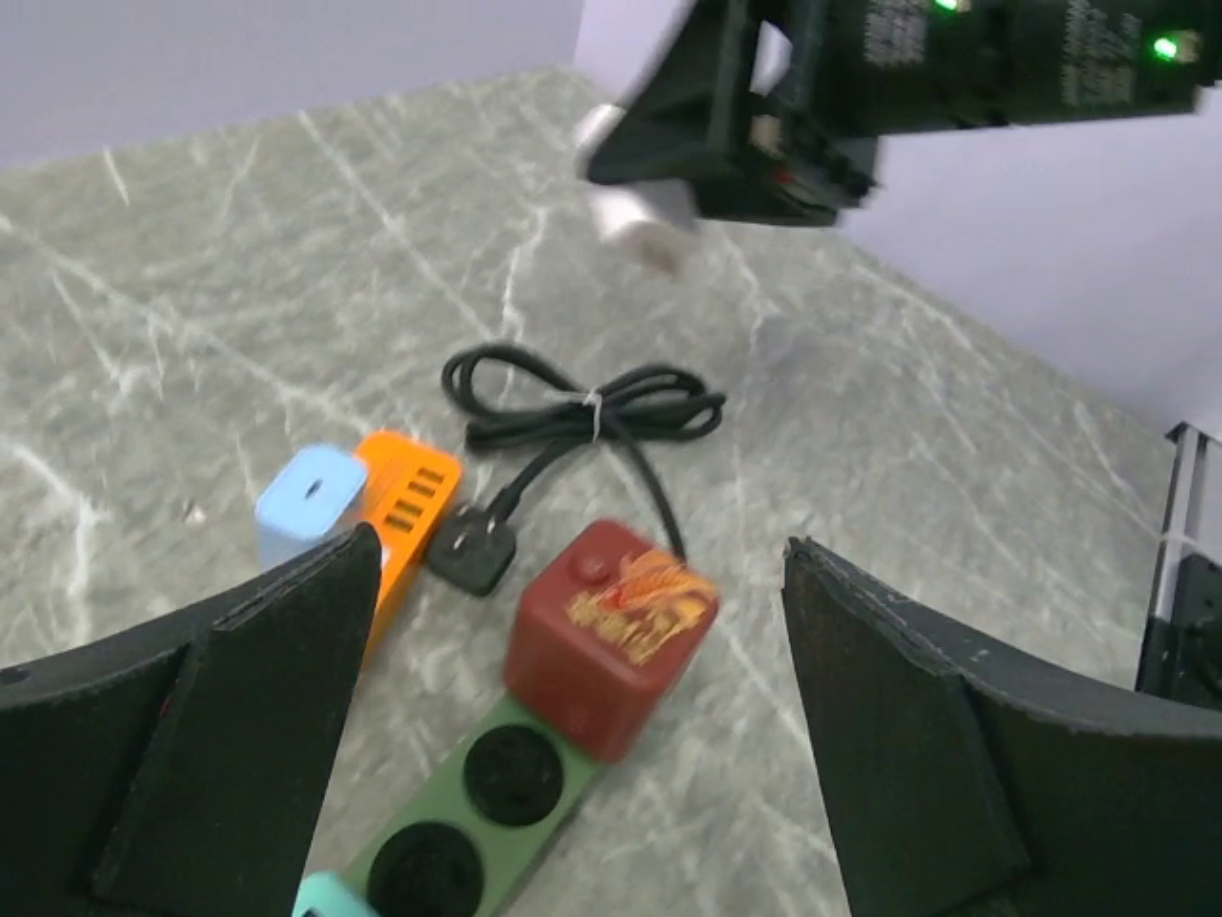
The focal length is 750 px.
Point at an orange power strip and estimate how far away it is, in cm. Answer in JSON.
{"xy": [413, 478], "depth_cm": 34.4}
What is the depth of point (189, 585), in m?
0.31
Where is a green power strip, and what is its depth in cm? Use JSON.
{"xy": [472, 874], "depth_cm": 24.4}
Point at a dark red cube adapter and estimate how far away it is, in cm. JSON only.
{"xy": [613, 621], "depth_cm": 24.6}
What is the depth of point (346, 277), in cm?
47.1
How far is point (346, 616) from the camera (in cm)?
13.3
